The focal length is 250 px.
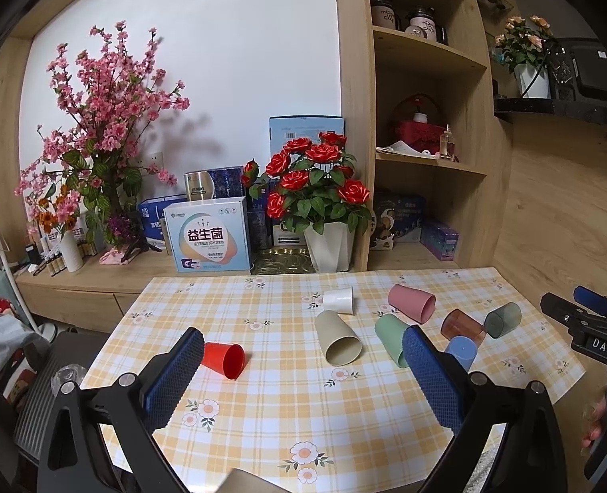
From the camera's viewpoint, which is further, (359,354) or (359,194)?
(359,194)

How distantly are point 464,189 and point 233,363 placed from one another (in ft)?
2.93

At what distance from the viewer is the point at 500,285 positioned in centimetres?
62.2

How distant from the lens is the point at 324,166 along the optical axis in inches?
22.39

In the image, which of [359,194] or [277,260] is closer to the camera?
[359,194]

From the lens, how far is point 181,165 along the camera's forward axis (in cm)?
91.5

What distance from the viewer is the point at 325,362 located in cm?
42.1

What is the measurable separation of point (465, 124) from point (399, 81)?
1.033 feet

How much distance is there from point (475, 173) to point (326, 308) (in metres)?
0.67

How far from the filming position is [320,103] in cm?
83.6

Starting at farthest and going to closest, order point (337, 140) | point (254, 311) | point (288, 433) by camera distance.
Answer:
1. point (337, 140)
2. point (254, 311)
3. point (288, 433)

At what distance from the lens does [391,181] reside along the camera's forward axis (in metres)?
0.96

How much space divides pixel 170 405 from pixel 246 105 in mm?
995

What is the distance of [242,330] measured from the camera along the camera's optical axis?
0.50 m

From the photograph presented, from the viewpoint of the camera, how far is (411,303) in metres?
0.50

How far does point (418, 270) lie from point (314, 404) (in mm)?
563

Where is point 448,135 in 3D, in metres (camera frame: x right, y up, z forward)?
(0.464, 0.363, 0.632)

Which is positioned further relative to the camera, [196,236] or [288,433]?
[196,236]

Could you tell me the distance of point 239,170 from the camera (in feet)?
2.54

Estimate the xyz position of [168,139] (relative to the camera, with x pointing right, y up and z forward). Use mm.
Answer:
(-571, 463, 865)

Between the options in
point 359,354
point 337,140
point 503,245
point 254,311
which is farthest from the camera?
point 503,245

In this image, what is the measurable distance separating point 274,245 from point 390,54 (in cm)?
83.8

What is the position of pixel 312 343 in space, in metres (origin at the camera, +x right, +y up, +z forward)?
(0.018, -0.195, 0.469)
